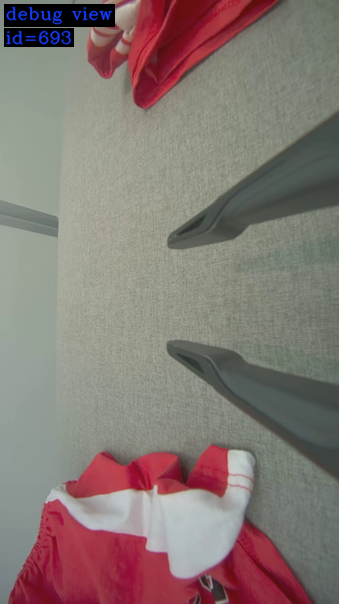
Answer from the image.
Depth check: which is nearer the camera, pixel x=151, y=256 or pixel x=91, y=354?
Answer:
Pixel x=151, y=256 sits closer.
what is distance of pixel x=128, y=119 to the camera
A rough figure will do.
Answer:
215 mm from the camera.
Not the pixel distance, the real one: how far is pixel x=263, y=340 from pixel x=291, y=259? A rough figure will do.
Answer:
approx 45 mm
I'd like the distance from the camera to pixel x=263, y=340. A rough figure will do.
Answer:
About 125 mm.
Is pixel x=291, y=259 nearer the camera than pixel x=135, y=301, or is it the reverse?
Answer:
It's pixel x=291, y=259.
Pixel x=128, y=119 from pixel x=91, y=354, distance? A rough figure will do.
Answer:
Straight line: 234 mm.
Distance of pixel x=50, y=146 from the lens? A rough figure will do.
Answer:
About 662 mm from the camera.
